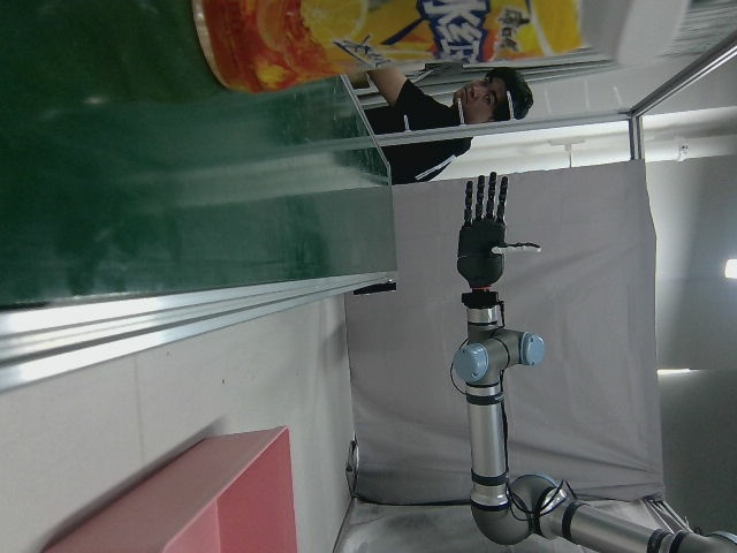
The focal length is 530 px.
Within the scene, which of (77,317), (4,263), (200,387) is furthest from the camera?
(200,387)

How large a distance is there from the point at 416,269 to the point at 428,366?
31.1 centimetres

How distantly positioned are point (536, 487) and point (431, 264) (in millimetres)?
698

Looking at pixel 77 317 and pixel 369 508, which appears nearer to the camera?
pixel 77 317

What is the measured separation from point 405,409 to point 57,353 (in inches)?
63.54

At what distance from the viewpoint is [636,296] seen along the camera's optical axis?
1.580 meters

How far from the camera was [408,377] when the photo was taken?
5.526 feet

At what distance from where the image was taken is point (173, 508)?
44.0 centimetres

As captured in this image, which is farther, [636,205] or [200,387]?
[636,205]

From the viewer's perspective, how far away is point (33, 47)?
5.35 inches

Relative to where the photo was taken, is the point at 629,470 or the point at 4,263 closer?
the point at 4,263

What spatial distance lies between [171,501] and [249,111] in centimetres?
34.2

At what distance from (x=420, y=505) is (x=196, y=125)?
5.276 feet

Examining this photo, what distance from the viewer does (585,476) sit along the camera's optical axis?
1609 millimetres

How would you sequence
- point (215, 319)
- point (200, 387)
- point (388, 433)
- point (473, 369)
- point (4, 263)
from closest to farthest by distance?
point (4, 263)
point (215, 319)
point (200, 387)
point (473, 369)
point (388, 433)

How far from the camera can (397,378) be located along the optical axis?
5.544ft

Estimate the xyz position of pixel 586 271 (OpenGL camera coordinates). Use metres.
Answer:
(0.650, 0.015, -1.595)

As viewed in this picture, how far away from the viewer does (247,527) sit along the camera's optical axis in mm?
676

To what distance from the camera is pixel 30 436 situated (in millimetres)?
390

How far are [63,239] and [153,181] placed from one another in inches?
2.11

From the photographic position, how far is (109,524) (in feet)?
1.383

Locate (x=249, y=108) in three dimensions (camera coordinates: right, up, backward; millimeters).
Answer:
(-68, 94, -299)

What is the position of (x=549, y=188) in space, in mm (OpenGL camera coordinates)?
(543, 265, -1606)
